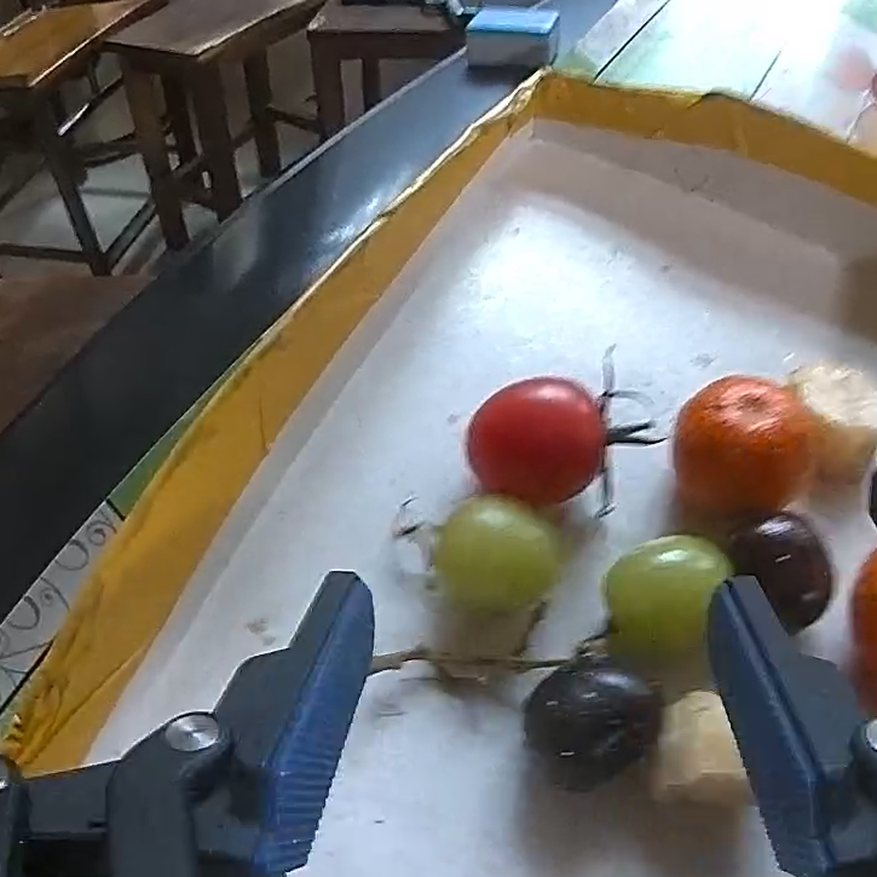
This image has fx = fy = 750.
> Planning a pinch grasp: is the green grape at [496, 555] narrower than the 4 cm finger gap? (yes/no)
Yes
> So how far away from us is the green grape at [496, 555] in this picture in centimetres?
The green grape at [496, 555] has a depth from the camera of 15.1 cm.
